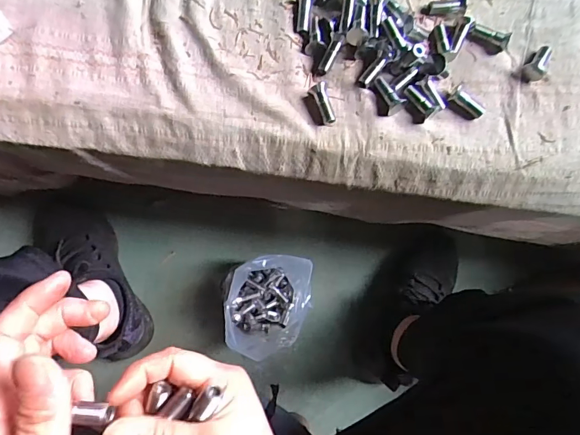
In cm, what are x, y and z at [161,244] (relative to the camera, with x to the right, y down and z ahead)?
(-19.5, 4.1, 64.9)

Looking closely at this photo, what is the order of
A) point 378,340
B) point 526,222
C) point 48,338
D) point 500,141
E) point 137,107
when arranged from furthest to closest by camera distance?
point 378,340
point 526,222
point 500,141
point 137,107
point 48,338

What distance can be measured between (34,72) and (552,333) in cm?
44.9

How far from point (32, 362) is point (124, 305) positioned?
401 millimetres

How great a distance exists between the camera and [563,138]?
415 mm

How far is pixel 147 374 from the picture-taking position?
0.243 metres

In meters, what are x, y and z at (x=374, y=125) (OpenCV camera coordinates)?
(0.078, -0.085, 0.393)

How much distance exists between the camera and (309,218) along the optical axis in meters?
0.671

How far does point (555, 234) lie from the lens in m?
0.550

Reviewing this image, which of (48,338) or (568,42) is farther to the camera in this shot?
(568,42)

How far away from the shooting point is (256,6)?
1.325 feet

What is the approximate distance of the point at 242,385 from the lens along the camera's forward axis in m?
0.253

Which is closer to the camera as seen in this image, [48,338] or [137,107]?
[48,338]

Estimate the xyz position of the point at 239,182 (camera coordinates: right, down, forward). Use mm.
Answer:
(-68, -46, 575)

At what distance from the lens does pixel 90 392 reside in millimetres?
240

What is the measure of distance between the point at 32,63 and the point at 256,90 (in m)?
0.193

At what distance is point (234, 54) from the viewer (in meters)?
0.391

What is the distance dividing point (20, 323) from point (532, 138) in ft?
1.429

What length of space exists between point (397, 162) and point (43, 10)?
1.131ft

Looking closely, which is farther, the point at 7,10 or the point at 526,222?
the point at 526,222

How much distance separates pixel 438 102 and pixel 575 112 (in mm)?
145

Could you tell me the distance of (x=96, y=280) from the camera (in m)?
0.533

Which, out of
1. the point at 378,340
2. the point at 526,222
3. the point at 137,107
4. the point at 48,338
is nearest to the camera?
the point at 48,338
